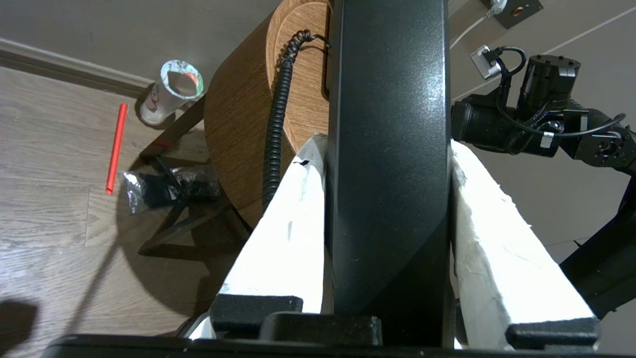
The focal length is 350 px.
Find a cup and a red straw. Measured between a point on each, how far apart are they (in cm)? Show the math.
Cup: pixel (167, 89), depth ≈ 79.6 cm
Red straw: pixel (115, 147), depth ≈ 82.4 cm
Gap in the image plane ≈ 19.0 cm
Depth gap = 82.4 − 79.6 = 2.8 cm
Total distance = √(gap in the image plane² + depth gap²) = √(19.0² + 2.8²) = 19.2 cm
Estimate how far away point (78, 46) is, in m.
0.710
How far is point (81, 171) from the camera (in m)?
0.768
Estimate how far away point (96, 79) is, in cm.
80.9
